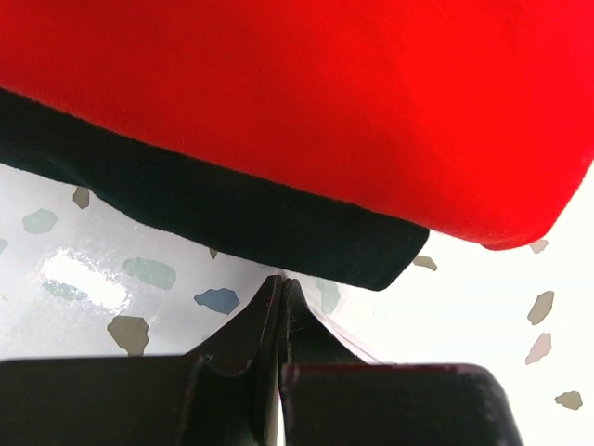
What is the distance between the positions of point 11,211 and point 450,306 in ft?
0.634

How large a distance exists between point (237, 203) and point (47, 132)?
50mm

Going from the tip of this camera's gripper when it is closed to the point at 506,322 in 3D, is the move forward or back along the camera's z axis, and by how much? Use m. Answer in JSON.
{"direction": "forward", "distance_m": 0.038}

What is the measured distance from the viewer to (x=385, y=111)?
7.4cm

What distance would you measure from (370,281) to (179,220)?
6.7 centimetres

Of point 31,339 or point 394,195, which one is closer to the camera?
point 394,195

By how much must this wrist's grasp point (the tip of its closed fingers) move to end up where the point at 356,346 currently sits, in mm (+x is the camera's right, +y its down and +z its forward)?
(34, 32, 22)

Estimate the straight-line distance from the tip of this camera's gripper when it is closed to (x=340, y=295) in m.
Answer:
0.032

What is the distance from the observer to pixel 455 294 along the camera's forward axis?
0.178 meters

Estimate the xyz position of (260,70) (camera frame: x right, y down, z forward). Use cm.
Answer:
(-0.8, -2.8, 6.6)

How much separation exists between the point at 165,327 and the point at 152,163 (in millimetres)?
83

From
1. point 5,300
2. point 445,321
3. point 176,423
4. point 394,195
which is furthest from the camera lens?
point 445,321

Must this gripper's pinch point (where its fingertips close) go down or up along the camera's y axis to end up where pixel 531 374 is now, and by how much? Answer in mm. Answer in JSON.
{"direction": "down", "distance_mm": 56}

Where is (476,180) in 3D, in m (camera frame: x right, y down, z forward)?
(0.042, -0.011, 0.087)

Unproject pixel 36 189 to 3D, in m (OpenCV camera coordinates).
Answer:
(-0.101, -0.014, 0.136)

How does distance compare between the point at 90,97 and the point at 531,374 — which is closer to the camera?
the point at 90,97

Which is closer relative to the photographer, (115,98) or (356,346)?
(115,98)

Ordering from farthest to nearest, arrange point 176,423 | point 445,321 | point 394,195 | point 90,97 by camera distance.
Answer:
point 445,321
point 394,195
point 90,97
point 176,423

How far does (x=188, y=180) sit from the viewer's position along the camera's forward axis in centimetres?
9.9

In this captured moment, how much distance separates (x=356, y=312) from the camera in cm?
16.8

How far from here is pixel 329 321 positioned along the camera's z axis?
0.166 m

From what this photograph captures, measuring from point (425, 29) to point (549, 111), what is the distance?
0.136 ft

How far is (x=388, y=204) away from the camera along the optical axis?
90 millimetres

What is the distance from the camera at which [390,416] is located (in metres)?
0.030

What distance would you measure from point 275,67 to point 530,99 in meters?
0.062

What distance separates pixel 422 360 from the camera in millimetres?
178

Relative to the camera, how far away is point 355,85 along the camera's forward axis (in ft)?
0.232
